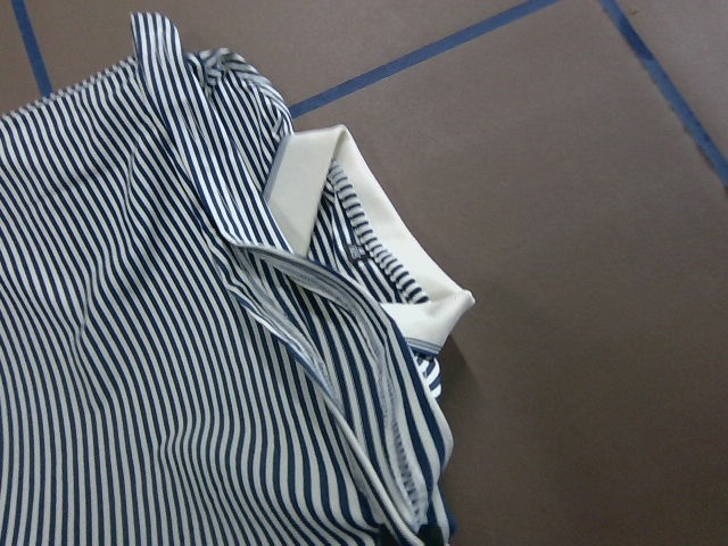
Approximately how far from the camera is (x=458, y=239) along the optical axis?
336 mm

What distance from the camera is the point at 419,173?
349 mm

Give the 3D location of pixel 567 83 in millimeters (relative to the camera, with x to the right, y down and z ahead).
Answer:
(136, -127, 356)

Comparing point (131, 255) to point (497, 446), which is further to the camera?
point (131, 255)

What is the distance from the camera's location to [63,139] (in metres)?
0.36

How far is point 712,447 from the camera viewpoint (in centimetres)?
29.3

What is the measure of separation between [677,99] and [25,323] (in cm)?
44.8

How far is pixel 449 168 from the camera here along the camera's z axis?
1.142 feet

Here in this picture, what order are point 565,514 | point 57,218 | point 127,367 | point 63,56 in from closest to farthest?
point 565,514 < point 127,367 < point 57,218 < point 63,56

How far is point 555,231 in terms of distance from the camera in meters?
0.33

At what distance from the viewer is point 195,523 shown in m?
0.29

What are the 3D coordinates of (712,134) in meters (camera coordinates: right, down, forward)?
(0.224, -0.088, 0.338)

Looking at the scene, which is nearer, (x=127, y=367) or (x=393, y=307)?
(x=393, y=307)

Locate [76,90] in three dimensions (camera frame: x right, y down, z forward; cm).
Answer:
(-20.3, -12.7, 36.9)

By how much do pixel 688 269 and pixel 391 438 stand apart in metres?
0.21

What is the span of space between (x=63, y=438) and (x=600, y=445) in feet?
1.02

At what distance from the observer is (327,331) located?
28.7 centimetres

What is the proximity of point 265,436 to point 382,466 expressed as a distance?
0.07m

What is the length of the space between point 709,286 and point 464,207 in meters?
0.15

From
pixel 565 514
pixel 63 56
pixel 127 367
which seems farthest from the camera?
pixel 63 56

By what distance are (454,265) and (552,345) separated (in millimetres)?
75

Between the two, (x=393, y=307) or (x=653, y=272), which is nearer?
(x=393, y=307)

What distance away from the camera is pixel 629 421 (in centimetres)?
30.0
